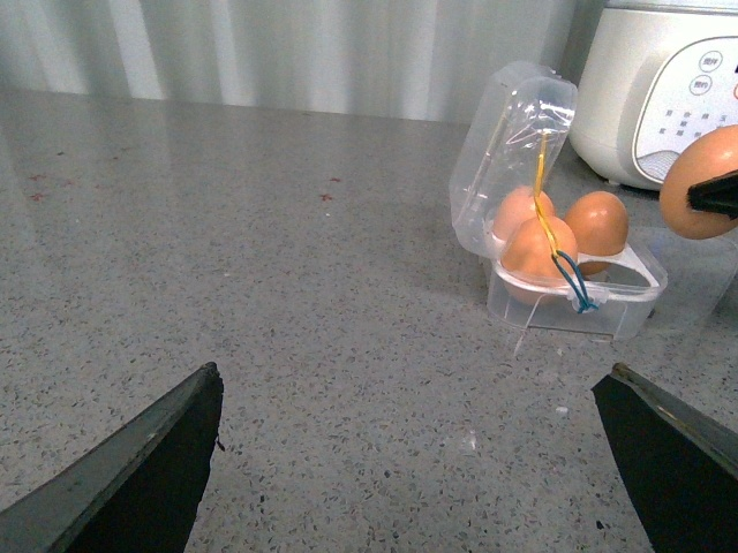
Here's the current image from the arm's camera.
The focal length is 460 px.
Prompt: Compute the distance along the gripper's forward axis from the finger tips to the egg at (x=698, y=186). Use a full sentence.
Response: For the fingertips to be even with the egg at (x=698, y=186), the arm must advance 150 mm.

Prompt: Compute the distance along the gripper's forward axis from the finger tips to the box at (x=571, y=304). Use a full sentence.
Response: For the fingertips to be even with the box at (x=571, y=304), the arm must advance 143 mm.

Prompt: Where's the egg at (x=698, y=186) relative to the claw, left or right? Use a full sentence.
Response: To reach the egg at (x=698, y=186), the hand has to go right.

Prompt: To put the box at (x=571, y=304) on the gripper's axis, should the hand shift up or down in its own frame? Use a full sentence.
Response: For pointing at the box at (x=571, y=304), the required vertical shift in the gripper's frame is down.

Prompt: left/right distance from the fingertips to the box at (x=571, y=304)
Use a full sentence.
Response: For the fingers to line up with the box at (x=571, y=304), the hand should shift 107 mm to the right.

